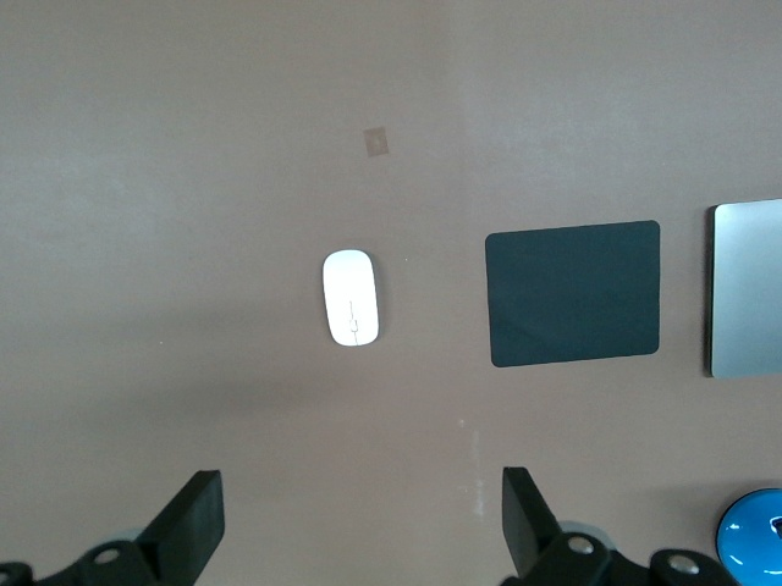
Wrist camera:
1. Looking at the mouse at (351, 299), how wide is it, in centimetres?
6.1 cm
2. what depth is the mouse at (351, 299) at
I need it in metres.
0.548 m
